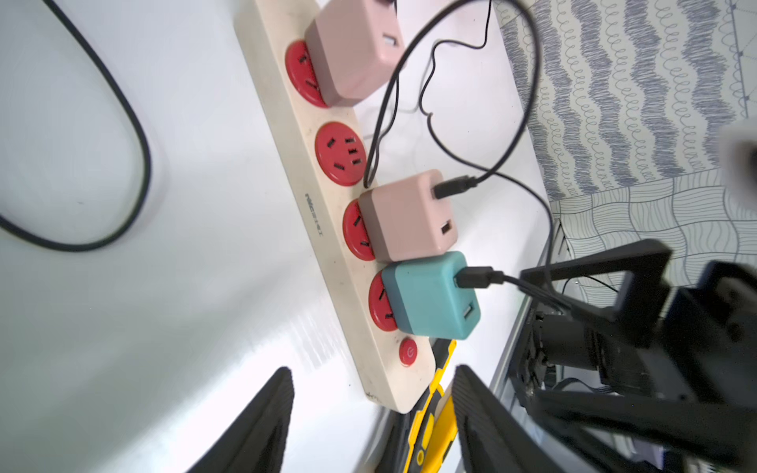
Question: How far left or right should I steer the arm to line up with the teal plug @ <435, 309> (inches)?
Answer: Right: 1.3 inches.

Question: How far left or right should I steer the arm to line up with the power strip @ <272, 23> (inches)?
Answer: Left: 2.1 inches.

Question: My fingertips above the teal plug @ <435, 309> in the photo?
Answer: No.

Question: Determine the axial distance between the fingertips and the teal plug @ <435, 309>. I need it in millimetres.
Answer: 45 millimetres.

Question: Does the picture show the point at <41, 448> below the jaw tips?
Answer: Yes.

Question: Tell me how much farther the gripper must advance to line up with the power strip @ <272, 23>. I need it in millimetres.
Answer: 107 millimetres.

